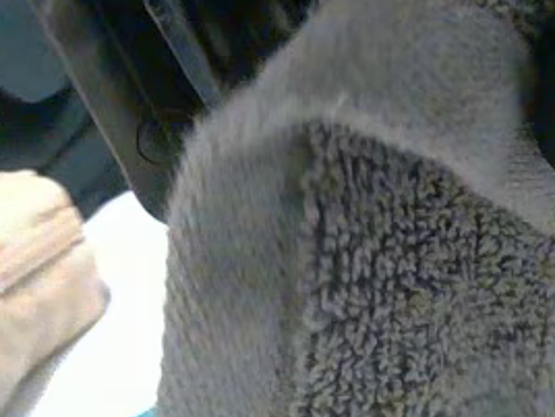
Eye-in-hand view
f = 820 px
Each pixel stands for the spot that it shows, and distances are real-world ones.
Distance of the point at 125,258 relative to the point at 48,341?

0.074m

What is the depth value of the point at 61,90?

0.442m

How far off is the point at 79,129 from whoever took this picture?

0.448m

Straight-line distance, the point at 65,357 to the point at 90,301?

0.026m

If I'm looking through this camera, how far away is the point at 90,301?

0.364m

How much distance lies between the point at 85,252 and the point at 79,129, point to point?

0.113m

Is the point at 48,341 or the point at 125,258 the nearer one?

the point at 48,341

